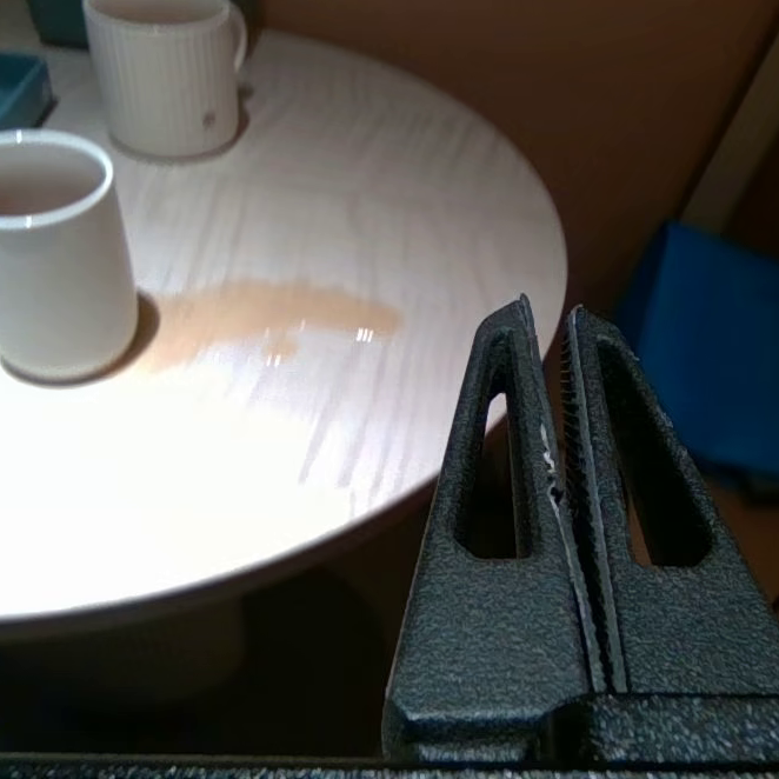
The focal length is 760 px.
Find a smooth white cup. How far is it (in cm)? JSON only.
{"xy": [20, 192], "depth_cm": 36.8}
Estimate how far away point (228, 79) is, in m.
0.537
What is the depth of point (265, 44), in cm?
70.3
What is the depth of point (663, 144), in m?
0.851
